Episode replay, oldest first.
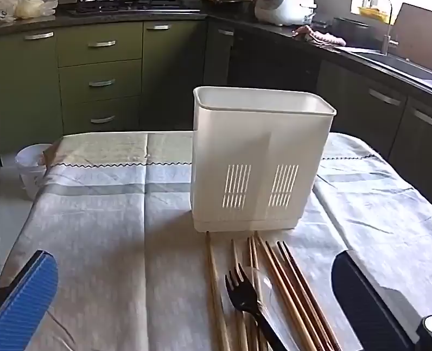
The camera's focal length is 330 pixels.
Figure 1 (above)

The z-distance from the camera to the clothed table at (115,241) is 36 centimeters.
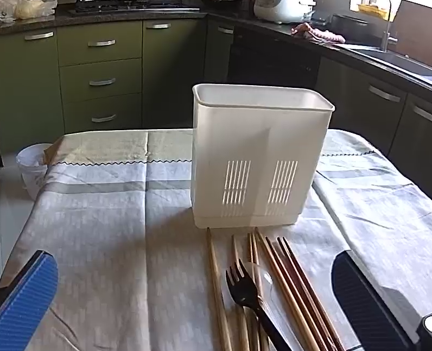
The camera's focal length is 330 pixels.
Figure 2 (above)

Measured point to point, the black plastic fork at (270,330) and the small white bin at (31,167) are 142 centimeters apart.
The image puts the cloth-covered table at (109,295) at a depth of 30 centimeters.
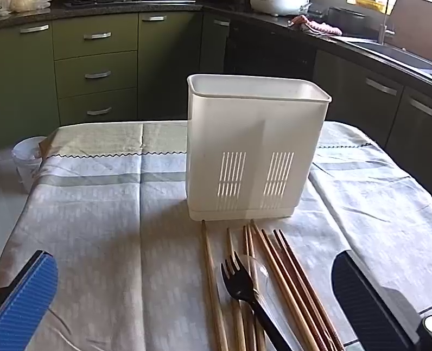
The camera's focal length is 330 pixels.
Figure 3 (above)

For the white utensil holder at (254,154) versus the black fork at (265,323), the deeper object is the white utensil holder.
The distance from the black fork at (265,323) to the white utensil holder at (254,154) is 17 centimeters.
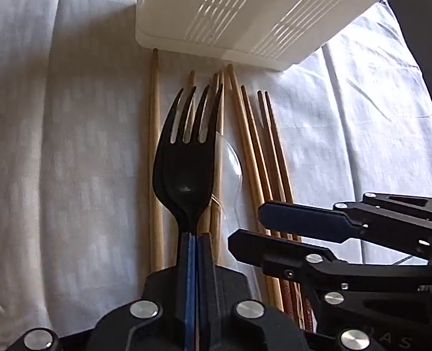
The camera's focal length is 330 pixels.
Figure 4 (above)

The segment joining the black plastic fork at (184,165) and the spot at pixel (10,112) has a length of 12 centimeters.
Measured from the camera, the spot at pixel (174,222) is 20 centimeters away.
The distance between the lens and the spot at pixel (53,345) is 6 centimeters.
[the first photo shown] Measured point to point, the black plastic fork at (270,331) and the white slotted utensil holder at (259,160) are 17 centimeters apart.
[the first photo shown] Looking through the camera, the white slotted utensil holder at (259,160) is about 34 centimeters away.
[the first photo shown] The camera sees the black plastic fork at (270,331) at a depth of 27 centimeters.
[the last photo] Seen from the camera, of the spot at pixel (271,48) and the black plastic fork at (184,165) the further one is the spot at pixel (271,48).
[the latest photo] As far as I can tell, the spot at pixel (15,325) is 14 centimeters from the camera.
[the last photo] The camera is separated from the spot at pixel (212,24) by 20 centimeters.
